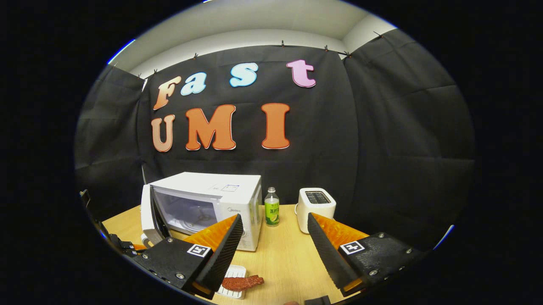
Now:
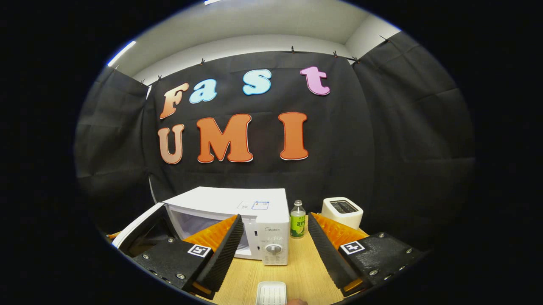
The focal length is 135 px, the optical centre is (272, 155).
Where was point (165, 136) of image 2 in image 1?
[157, 126]
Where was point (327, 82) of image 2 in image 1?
[314, 75]
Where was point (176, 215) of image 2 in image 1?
[160, 197]
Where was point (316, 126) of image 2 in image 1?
[299, 117]
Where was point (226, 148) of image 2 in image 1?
[212, 136]
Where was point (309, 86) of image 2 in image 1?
[294, 78]
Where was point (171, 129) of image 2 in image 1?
[163, 119]
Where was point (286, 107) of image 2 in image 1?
[270, 98]
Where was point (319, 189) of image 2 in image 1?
[299, 179]
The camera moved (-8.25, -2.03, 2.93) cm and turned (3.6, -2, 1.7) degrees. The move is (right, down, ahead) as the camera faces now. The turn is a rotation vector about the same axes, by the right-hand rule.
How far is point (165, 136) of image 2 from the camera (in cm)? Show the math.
Match in image 1: (157, 126)
Lens distortion: too large to triangulate
Estimated depth ≈ 76.0 cm
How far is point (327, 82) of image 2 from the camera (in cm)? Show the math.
Match in image 1: (314, 75)
Lens distortion: too large to triangulate
Estimated depth ≈ 75.5 cm
